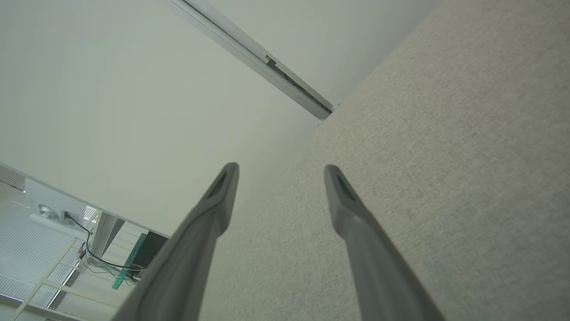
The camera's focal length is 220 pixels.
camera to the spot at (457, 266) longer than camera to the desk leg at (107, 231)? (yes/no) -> no
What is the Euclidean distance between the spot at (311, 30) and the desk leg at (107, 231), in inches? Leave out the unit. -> 66.8
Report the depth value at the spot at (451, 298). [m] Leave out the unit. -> 0.127
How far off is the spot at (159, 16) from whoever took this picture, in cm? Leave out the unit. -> 55.8
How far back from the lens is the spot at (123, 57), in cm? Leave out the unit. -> 61.9
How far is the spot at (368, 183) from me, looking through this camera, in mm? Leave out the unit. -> 224
